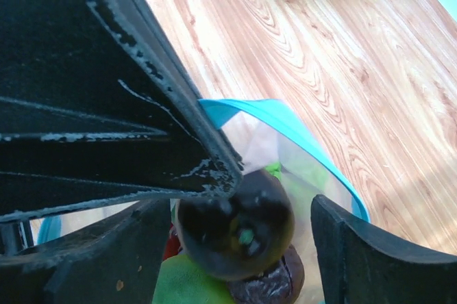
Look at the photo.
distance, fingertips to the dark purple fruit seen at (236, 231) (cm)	2.0
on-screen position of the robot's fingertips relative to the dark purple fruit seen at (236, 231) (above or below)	above
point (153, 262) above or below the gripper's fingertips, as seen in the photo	below
